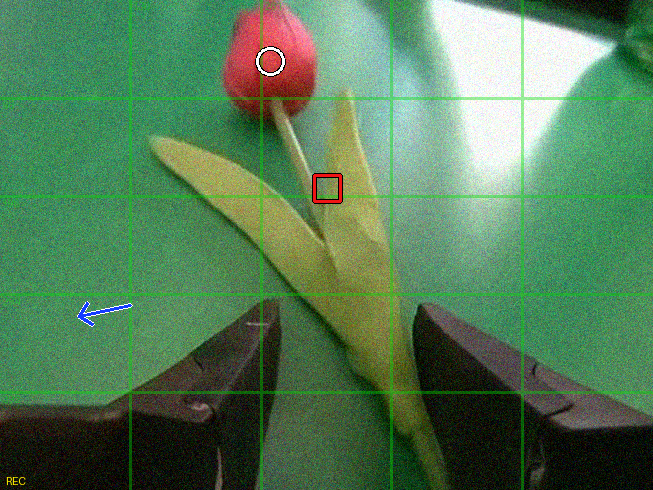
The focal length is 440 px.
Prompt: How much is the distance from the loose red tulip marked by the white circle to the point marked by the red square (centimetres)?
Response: ~4.5 centimetres.

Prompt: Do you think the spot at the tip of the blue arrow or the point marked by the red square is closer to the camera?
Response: The spot at the tip of the blue arrow.

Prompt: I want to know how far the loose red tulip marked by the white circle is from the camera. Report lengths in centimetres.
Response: ~14.0 centimetres.

